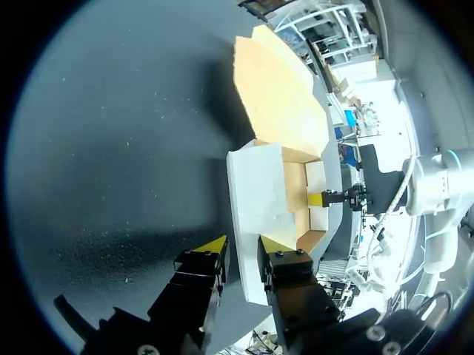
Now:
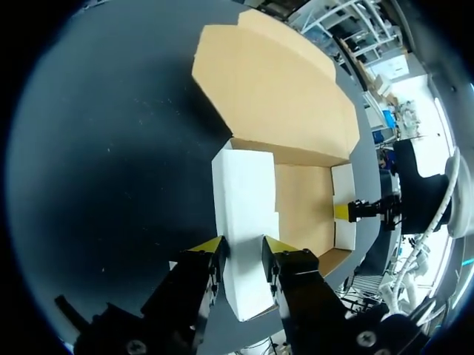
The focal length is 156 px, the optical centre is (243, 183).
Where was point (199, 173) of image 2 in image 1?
[218, 168]
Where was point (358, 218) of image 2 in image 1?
[330, 204]
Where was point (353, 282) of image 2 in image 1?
[319, 268]
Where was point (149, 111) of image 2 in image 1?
[170, 106]
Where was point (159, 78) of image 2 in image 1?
[176, 73]
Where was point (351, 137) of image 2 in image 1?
[322, 138]
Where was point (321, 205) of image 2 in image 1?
[298, 195]
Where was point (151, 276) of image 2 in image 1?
hidden
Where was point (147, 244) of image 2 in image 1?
[176, 238]
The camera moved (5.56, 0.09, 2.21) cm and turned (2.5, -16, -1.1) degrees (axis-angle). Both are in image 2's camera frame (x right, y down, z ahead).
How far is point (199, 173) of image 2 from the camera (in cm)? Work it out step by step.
Same point in image 1: (218, 168)
Lens distortion: small
With the camera's turn undone = (218, 168) rotated by (-2.5, 16, 1.1) degrees = (262, 175)
Parallax in x = 262 - 199 = 63 px
Pixels from centre = 262 - 243 = 19 px
Depth = (focal length × move right - pixels from centre × move ahead) / parallax = (156 × 5.56 - 19 × 2.21) / 63 = (867.36 - 41.99) / 63 = 825.37 / 63 = 13.1 cm
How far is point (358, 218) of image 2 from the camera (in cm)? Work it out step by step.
Same point in image 1: (330, 204)
Lens distortion: too large to triangulate
Depth by eye ≈ 17.7 cm
